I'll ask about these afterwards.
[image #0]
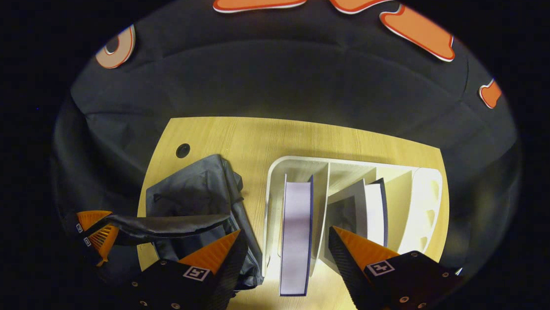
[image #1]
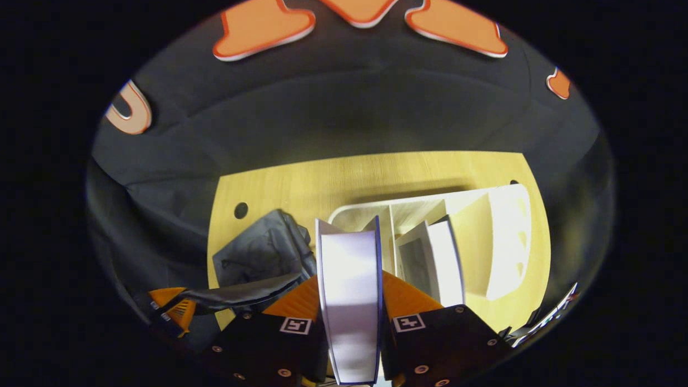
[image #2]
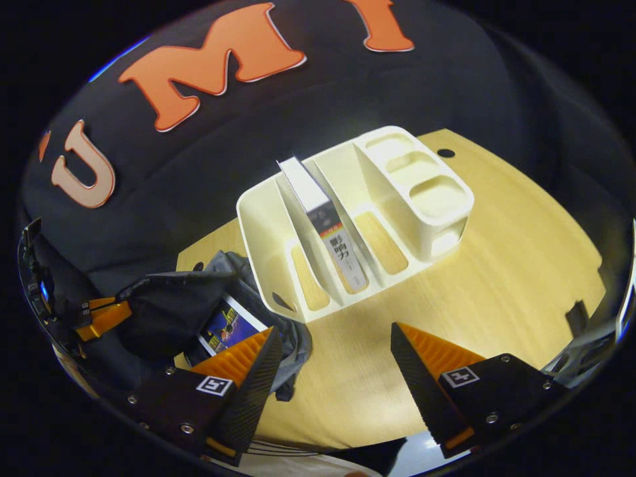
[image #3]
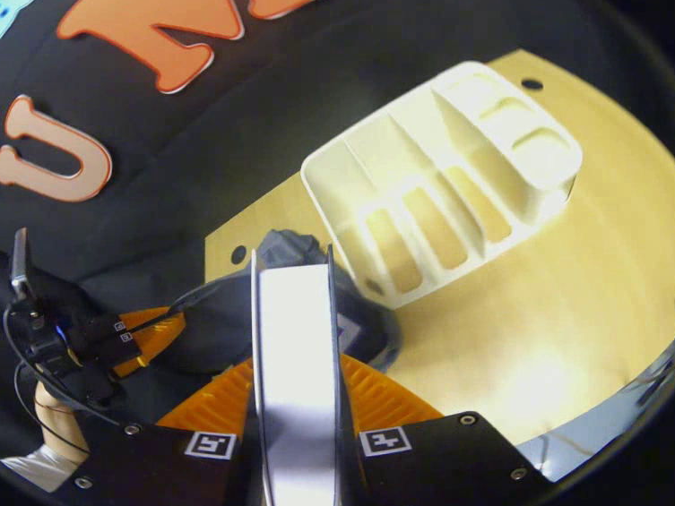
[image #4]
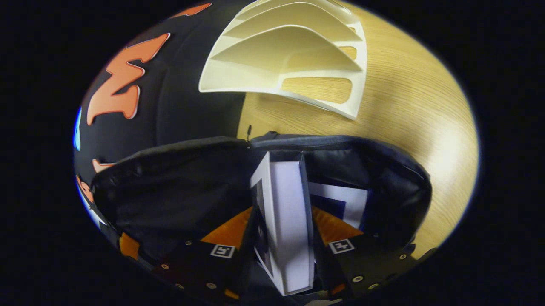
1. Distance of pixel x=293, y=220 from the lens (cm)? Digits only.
8.7
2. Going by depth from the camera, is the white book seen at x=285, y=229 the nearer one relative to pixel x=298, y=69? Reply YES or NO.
YES
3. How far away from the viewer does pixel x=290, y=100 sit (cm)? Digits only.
25.6
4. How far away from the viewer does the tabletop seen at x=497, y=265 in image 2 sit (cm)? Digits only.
27.7
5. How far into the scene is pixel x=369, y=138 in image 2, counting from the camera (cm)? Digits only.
34.0
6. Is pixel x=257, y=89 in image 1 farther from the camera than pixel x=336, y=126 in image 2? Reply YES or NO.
NO
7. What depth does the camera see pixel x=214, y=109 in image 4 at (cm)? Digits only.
40.5
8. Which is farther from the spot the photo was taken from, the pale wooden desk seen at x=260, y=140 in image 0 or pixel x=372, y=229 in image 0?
pale wooden desk seen at x=260, y=140 in image 0
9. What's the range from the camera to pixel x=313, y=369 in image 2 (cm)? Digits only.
31.0
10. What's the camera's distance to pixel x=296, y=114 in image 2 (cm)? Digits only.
39.3
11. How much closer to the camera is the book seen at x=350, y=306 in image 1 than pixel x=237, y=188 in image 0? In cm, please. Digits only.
27.9
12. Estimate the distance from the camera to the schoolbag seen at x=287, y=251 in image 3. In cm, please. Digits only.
54.9
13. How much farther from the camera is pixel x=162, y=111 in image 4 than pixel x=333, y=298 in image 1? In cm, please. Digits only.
20.5
